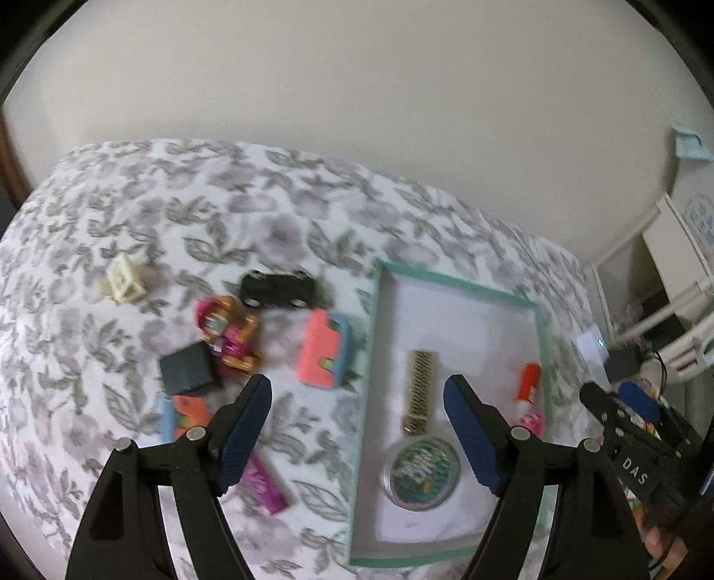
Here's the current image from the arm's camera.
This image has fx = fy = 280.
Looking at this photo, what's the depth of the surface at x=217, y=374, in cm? 20.7 cm
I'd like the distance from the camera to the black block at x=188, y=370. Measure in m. 0.192 m
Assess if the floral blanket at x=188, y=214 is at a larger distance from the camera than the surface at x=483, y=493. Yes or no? Yes
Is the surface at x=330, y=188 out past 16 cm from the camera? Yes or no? Yes
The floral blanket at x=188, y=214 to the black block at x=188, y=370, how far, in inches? 8.3 in
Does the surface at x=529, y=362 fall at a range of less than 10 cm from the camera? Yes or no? No
